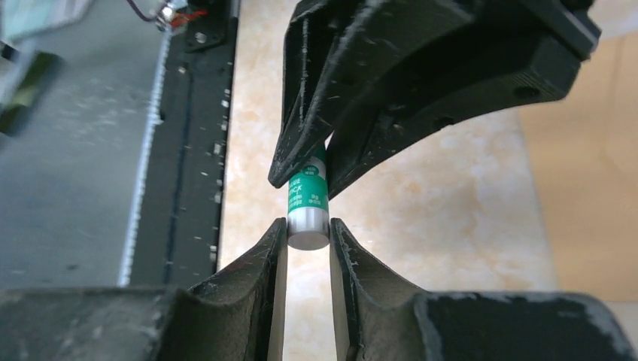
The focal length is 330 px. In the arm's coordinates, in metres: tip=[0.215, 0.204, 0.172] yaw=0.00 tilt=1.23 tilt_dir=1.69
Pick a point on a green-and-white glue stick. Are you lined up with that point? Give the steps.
Green-and-white glue stick: pixel (308, 216)
Where the gripper would land if lowered vertically: (310, 227)
Offset right in the image ~ 0.002 m
Offset up in the image ~ 0.003 m
Image right, in the arm's axes = (cos(yaw), sin(yaw)) = (cos(0.00), sin(0.00)) = (1.000, 0.000)
Image up, in the arm's axes = (-sin(yaw), cos(yaw)) = (0.000, 1.000)
Move = offset right * image right + offset up * image up = 0.002 * (1.000, 0.000) + 0.003 * (0.000, 1.000) = (0.002, 0.003) m
Goal = tip + move = (0.215, 0.204) + (0.002, 0.003) = (0.217, 0.207) m
Length of the move = sqrt(0.002**2 + 0.003**2) = 0.004 m
Lined up (within 0.02 m)? 0.004 < 0.02, so yes
